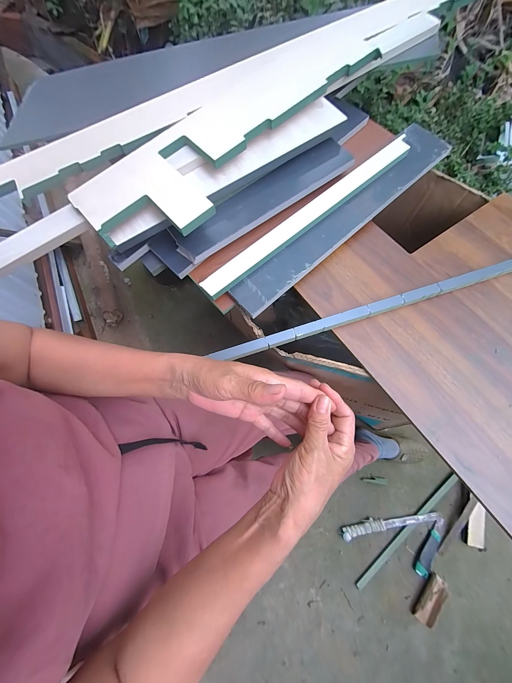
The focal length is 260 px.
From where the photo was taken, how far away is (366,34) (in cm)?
54.5

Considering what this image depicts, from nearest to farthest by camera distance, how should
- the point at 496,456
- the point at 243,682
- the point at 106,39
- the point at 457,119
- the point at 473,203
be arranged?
1. the point at 496,456
2. the point at 473,203
3. the point at 243,682
4. the point at 457,119
5. the point at 106,39

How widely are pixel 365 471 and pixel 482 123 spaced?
59.52 inches

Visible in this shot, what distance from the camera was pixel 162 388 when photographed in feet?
0.915

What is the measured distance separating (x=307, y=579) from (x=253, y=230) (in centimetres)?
97.5

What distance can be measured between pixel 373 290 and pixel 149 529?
1.586ft

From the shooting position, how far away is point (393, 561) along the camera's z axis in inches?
31.75

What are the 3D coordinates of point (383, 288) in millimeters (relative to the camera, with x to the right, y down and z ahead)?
(228, -95, 468)

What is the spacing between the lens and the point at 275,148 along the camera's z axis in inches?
19.49

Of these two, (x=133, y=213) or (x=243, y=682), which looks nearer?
(x=133, y=213)

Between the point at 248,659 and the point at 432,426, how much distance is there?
2.954 ft

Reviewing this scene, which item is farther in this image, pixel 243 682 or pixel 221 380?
pixel 243 682

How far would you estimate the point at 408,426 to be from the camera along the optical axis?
0.903m

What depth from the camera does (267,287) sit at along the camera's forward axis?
449mm

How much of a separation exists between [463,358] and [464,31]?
2.089 m

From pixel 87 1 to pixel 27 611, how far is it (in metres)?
2.986

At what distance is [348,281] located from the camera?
0.475m

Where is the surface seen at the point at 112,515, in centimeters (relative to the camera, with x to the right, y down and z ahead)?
(-14.4, 17.4, 26.2)

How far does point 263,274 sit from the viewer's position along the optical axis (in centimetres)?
45.6

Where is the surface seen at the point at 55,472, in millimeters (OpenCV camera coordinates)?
(-160, 104, 208)

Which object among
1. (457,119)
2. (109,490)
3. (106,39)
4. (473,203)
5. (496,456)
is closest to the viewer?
(109,490)

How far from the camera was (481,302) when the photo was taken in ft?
1.436

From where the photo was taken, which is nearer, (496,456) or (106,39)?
(496,456)
